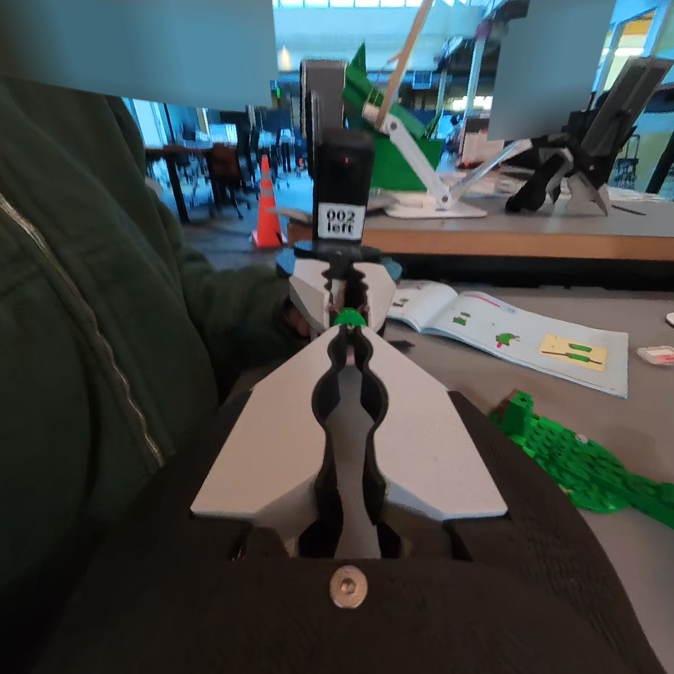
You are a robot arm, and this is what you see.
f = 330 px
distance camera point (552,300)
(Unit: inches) 17.4 in.
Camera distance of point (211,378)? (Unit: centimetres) 28.8 cm.
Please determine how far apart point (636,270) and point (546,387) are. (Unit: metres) 0.349 m.
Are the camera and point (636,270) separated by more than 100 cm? Nope.
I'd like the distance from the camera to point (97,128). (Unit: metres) 0.231 m.
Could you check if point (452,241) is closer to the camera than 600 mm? Yep.
